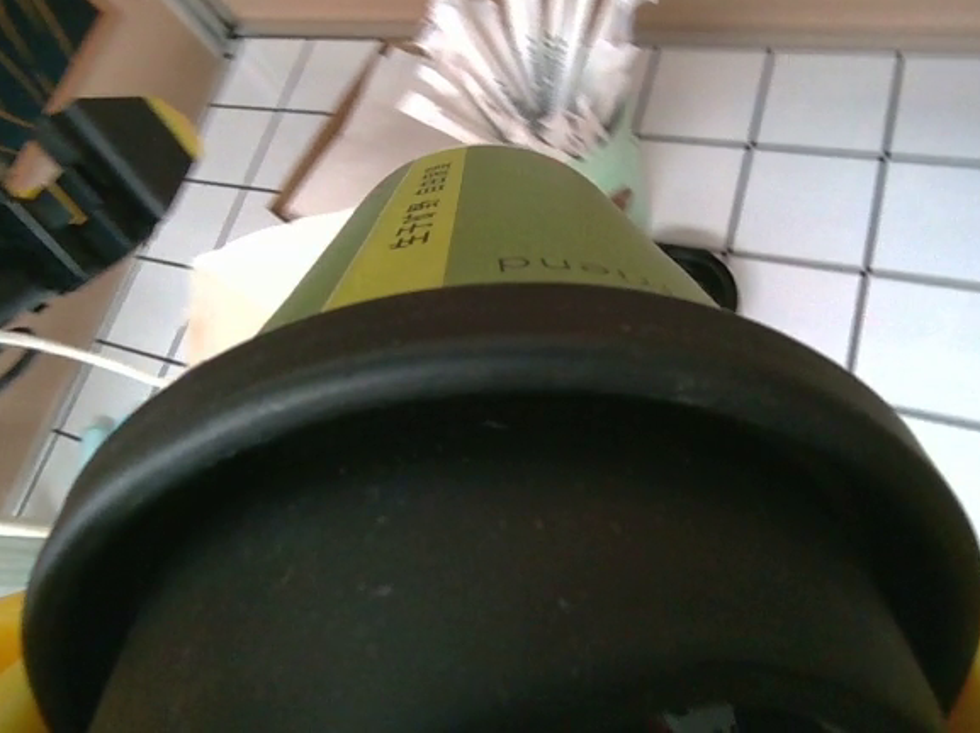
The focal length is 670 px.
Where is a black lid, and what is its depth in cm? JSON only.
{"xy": [506, 496], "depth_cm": 5.3}
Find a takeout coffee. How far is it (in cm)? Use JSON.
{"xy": [506, 241], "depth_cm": 8.0}
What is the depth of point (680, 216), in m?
0.555
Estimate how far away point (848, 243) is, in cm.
50.5
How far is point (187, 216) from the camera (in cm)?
73.3
